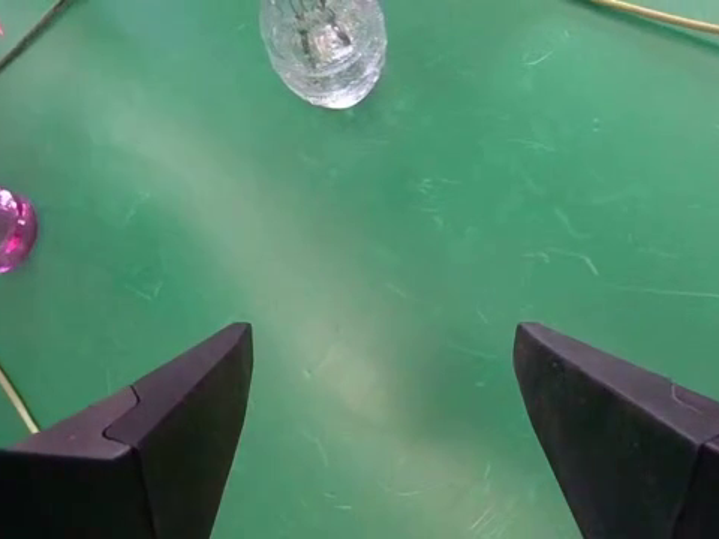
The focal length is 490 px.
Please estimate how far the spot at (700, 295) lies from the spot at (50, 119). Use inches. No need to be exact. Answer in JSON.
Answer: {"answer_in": 19}
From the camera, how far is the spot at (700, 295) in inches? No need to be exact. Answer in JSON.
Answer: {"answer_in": 10}
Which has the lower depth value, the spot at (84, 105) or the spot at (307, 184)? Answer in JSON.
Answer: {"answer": "spot at (307, 184)"}
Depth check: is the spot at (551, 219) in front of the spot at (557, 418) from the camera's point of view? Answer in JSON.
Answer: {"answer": false}
